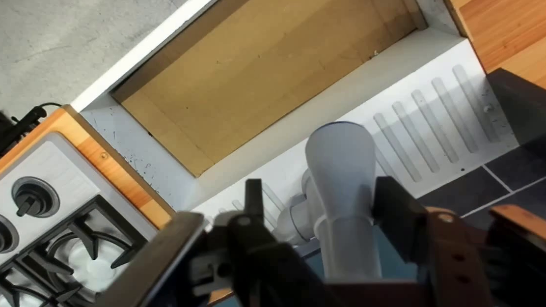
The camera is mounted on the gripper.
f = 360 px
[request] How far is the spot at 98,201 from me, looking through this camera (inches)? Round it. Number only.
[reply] 14
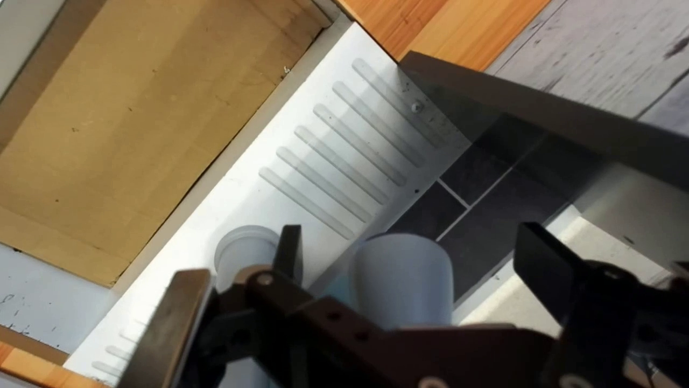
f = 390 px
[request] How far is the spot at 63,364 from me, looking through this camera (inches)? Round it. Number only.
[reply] 12
